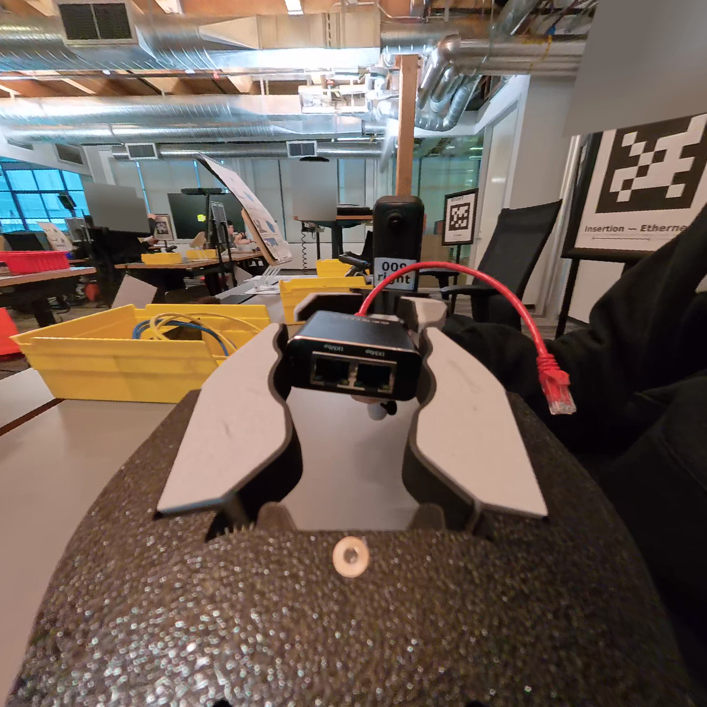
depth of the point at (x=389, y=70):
331.0 cm
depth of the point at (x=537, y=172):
340.9 cm
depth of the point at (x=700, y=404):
18.3 cm
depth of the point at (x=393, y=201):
25.5 cm
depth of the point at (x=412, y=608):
4.3 cm
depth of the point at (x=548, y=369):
17.0 cm
